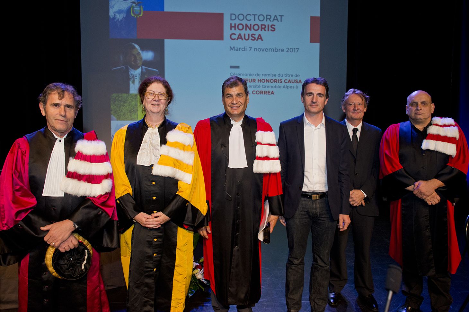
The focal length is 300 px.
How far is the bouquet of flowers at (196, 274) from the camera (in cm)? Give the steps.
Edges: (202, 257), (187, 297)
True span: about 42.8 cm
Span in the image = sqrt((202 - 187)^2 + (297 - 257)^2) = 43 px
Depth = focal length * true span / span in the image = 300 * 42.8 / 43 = 298.6 cm
